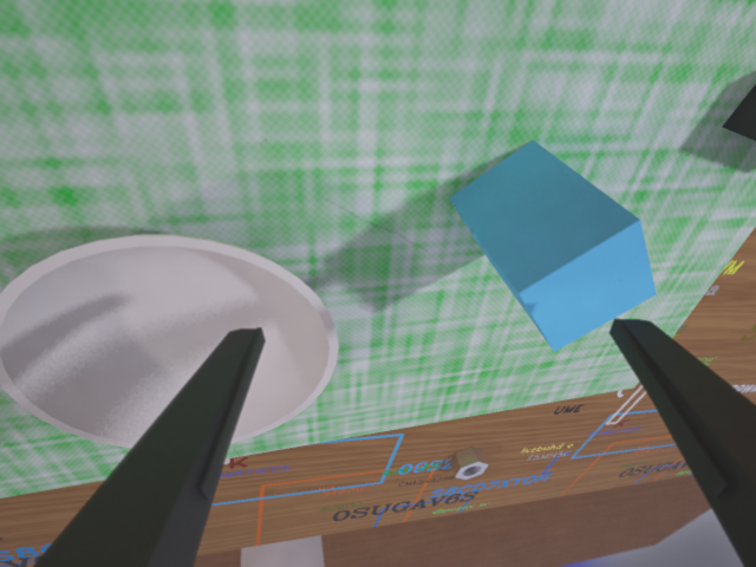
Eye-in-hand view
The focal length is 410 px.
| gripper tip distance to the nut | 0.19 m |
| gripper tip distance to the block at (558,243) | 0.04 m |
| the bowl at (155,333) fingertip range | 0.10 m |
